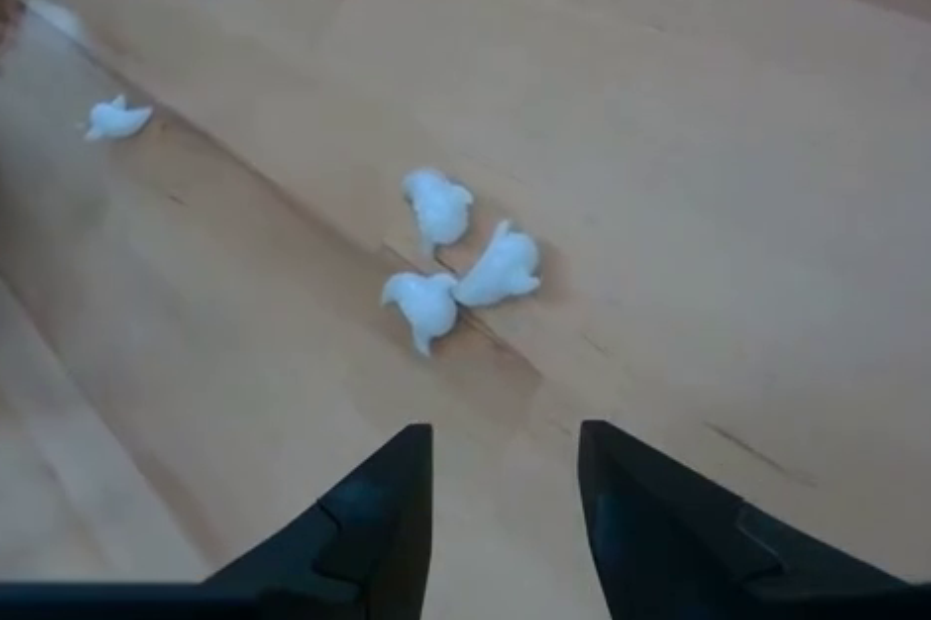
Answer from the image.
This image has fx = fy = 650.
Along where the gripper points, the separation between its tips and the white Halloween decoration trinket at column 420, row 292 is 85 millimetres.
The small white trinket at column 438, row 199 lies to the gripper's left.
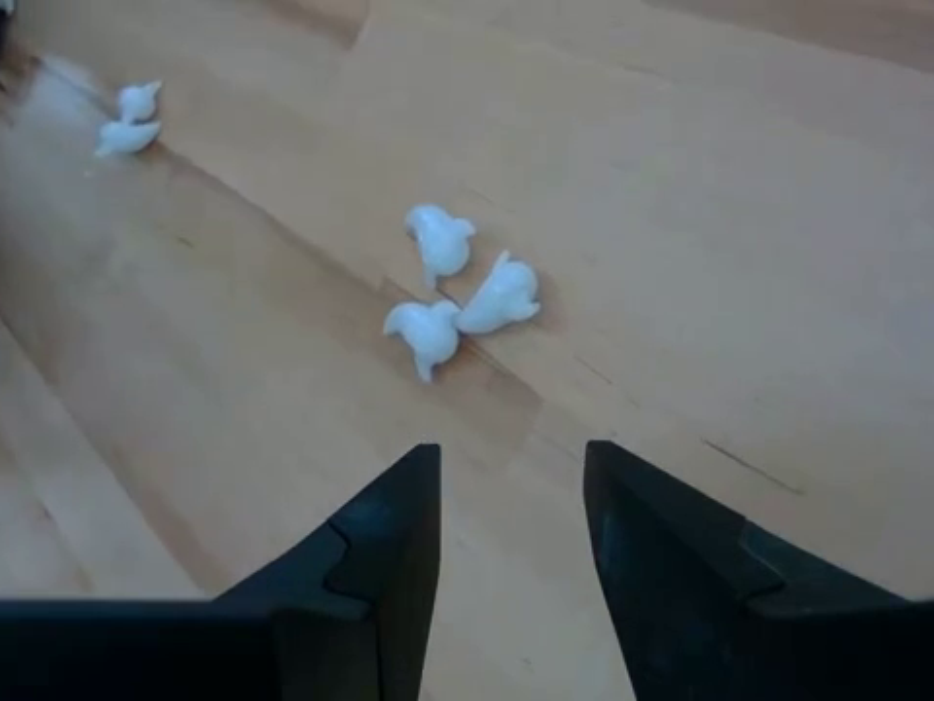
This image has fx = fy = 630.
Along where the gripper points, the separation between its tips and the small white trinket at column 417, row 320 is 88 millimetres.
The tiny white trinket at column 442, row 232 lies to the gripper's left.
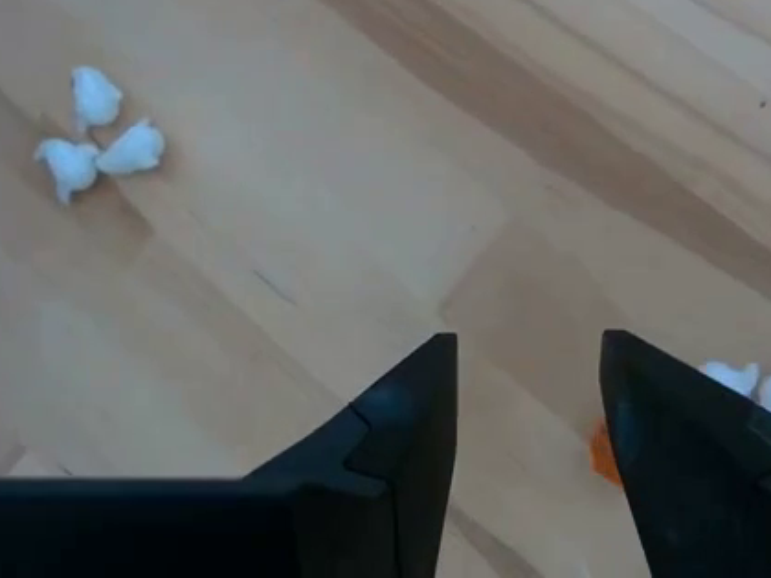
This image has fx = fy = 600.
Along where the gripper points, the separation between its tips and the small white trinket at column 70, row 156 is 130 millimetres.
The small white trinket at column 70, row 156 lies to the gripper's left.
